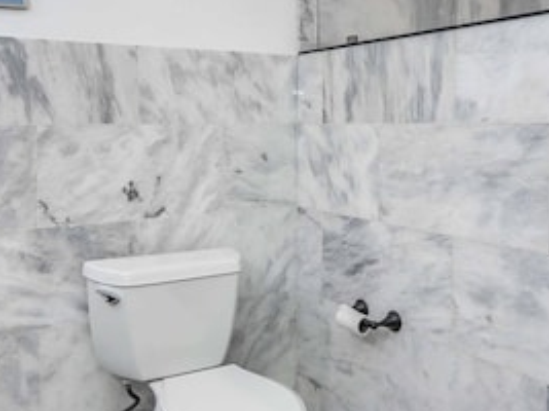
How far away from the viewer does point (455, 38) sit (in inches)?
76.7

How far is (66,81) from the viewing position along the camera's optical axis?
2.16 m

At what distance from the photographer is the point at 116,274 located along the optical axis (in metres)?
2.05

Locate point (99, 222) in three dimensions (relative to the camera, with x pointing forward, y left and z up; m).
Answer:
(2.24, 0.51, -0.05)

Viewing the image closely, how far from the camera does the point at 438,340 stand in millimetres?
2029

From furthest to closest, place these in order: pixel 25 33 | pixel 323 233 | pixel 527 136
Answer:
pixel 323 233 → pixel 25 33 → pixel 527 136

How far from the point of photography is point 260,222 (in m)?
2.53

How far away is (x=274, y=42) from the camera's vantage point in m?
2.52

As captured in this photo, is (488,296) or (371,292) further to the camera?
(371,292)

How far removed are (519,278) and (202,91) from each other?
3.75ft

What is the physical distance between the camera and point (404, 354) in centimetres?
217

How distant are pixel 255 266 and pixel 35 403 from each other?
81 cm

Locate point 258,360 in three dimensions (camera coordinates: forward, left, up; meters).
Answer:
(2.55, 0.05, -0.53)

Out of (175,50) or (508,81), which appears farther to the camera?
(175,50)

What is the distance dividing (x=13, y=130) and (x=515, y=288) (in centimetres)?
139

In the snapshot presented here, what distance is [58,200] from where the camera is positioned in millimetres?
2174

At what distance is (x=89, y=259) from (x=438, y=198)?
1.02m

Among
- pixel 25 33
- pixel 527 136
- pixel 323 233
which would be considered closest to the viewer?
pixel 527 136

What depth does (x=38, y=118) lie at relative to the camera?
6.99 ft

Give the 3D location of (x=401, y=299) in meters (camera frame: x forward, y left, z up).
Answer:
(2.16, -0.37, -0.27)

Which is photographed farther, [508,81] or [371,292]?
[371,292]

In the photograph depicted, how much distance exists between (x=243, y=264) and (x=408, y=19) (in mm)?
938

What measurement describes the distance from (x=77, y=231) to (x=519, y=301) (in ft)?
4.09
